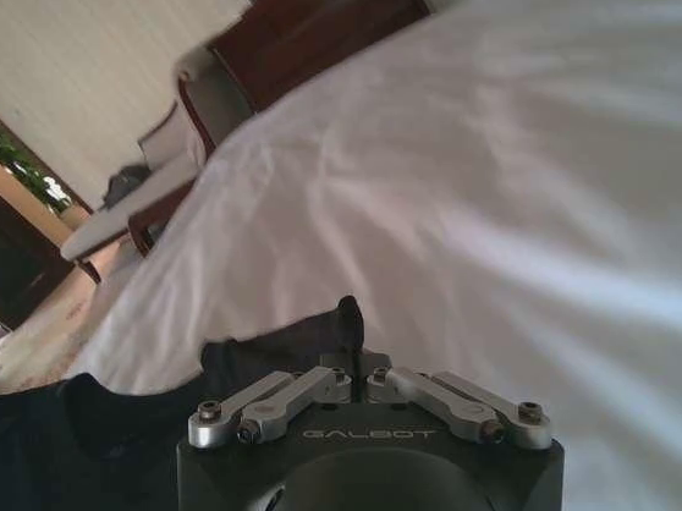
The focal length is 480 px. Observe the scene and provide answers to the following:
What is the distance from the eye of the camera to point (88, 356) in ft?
2.44

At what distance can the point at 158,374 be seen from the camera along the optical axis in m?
0.56

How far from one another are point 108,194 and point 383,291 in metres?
3.82

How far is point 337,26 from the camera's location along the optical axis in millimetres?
2571

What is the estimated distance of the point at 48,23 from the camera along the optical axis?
10.613 feet

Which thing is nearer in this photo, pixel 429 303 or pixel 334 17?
pixel 429 303

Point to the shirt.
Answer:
(91, 443)

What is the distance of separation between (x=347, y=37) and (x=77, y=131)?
7.940ft

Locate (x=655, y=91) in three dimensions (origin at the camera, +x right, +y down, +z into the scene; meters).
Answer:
(0.266, -0.139, 0.406)

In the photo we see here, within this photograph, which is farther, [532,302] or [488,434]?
[532,302]

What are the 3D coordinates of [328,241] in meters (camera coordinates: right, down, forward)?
(-0.015, -0.017, 0.565)

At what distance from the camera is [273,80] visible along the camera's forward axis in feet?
9.21

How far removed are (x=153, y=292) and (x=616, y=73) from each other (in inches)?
28.17

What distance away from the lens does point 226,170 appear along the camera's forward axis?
1138 mm

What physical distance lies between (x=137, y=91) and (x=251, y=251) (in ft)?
10.95

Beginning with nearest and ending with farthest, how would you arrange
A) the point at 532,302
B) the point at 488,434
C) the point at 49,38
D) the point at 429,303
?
1. the point at 488,434
2. the point at 532,302
3. the point at 429,303
4. the point at 49,38

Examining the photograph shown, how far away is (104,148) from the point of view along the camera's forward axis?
149.03 inches

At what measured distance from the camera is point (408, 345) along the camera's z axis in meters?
0.36
